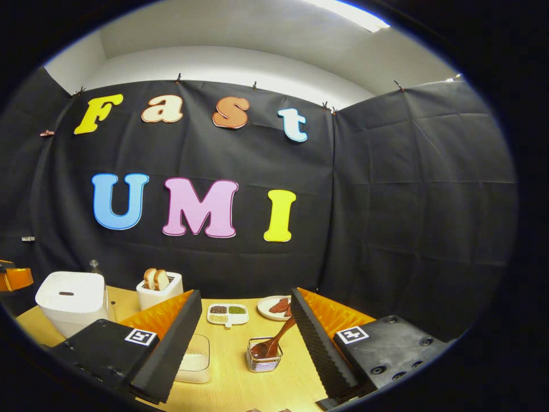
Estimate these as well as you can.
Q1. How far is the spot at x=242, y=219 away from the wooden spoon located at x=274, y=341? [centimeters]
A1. Close to 67.8 cm.

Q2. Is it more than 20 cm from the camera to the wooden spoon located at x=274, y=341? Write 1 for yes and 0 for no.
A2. 1

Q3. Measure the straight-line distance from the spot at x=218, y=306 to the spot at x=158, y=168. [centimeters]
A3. Around 78.5 cm, point to point.

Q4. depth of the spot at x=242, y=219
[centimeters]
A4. About 92.1 cm from the camera.

